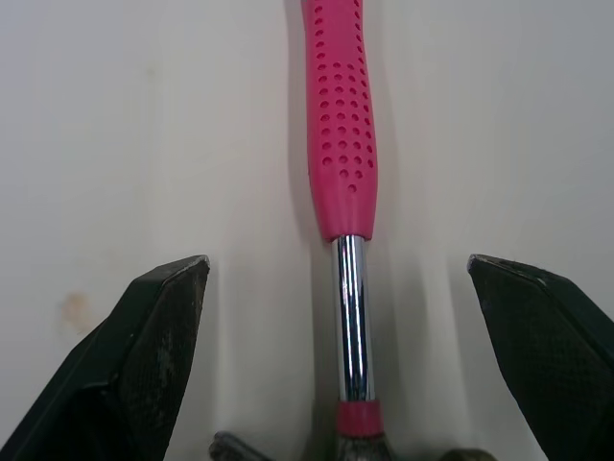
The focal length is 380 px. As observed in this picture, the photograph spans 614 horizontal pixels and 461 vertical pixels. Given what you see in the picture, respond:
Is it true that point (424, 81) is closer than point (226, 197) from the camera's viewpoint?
No

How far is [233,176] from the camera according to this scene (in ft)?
0.398

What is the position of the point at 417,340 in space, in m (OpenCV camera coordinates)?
(0.032, 0.033, 0.113)

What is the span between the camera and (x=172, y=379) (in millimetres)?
73

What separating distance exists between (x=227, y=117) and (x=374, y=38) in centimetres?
6.6

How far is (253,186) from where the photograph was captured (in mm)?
121

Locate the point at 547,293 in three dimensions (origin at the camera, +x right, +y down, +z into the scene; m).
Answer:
(0.044, 0.012, 0.070)

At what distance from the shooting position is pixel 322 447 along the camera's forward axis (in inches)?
4.03

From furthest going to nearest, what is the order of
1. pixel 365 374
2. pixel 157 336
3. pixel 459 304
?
pixel 459 304, pixel 365 374, pixel 157 336

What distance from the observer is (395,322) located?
11.4 centimetres

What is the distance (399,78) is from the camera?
0.461ft

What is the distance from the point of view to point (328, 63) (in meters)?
0.123

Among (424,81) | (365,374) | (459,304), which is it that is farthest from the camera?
(424,81)

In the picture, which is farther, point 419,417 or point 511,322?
point 419,417

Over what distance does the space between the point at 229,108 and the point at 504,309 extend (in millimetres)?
102

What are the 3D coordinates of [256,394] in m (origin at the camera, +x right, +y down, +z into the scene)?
(-0.015, 0.045, 0.105)

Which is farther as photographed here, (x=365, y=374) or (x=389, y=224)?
(x=389, y=224)

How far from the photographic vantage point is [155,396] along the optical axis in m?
0.066

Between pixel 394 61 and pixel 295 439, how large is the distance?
0.132 metres

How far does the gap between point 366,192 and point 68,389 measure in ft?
0.272

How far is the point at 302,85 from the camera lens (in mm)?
136

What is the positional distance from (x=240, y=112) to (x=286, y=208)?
37mm

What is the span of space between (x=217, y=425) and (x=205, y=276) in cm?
4.1
